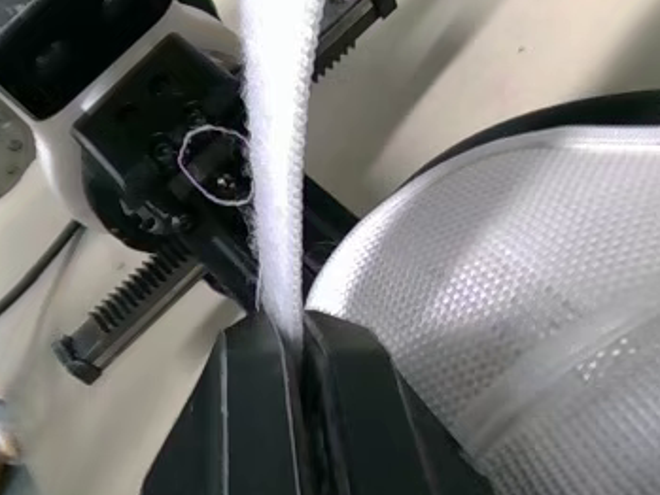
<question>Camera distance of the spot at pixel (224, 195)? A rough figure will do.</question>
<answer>17 cm.</answer>
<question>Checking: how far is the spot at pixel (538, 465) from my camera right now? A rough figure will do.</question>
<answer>8 cm.</answer>
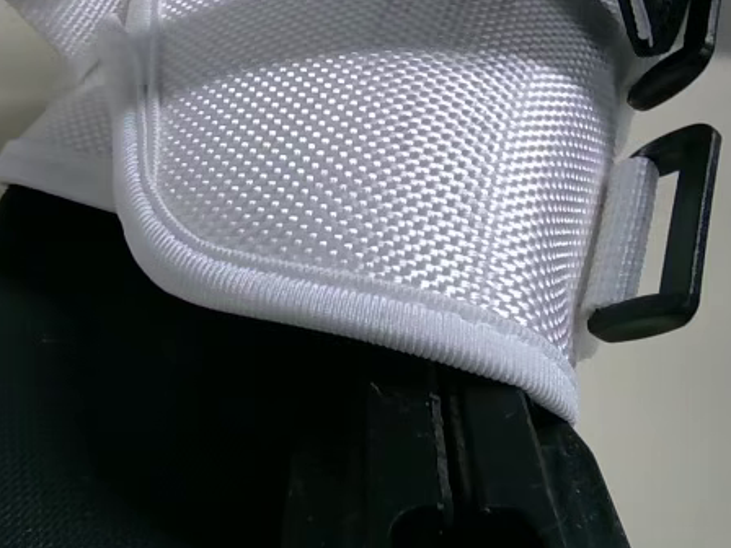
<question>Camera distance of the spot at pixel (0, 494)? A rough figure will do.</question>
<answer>9 cm.</answer>
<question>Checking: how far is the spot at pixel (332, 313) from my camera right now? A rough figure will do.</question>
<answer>7 cm.</answer>
